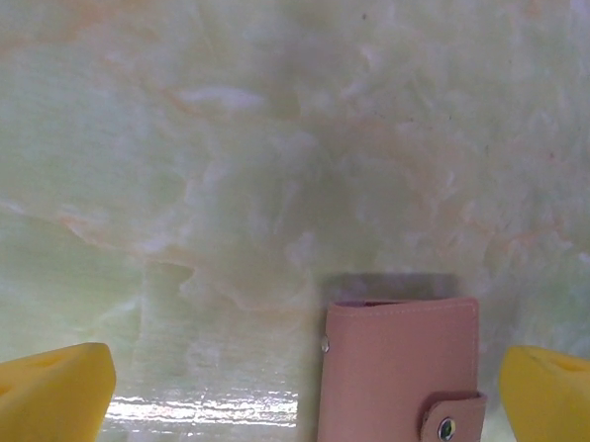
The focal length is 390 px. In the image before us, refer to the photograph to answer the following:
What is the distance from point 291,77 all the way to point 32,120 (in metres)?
0.09

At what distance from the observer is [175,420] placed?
5.39 inches

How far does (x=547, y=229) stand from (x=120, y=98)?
22.6 cm

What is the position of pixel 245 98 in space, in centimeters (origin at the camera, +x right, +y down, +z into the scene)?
(-1.8, -4.4, 14.0)

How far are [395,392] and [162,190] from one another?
4.64 inches

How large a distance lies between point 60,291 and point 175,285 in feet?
0.11

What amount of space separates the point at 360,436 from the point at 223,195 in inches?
4.23

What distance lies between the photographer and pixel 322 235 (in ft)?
0.51

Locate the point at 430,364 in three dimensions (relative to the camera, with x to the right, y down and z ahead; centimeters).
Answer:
(5.7, 6.0, 16.1)

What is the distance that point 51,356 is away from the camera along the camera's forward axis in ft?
0.26

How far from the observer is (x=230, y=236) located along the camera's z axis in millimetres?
141

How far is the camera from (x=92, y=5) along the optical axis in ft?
0.39

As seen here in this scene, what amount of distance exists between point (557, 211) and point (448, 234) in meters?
0.09

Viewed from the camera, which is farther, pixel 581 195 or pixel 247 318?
pixel 581 195

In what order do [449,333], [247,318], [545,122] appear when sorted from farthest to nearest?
[545,122]
[449,333]
[247,318]

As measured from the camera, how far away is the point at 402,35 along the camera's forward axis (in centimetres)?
16.7

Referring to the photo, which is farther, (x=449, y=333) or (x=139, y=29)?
(x=449, y=333)

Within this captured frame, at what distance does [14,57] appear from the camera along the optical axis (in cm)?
11.1

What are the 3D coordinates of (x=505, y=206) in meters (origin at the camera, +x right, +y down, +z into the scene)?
(0.111, -0.008, 0.202)

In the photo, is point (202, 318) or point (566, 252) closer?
point (202, 318)

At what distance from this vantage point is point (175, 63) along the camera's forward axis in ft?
0.42

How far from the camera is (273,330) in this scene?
15.0 centimetres

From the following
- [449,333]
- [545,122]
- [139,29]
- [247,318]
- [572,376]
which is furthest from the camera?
[545,122]
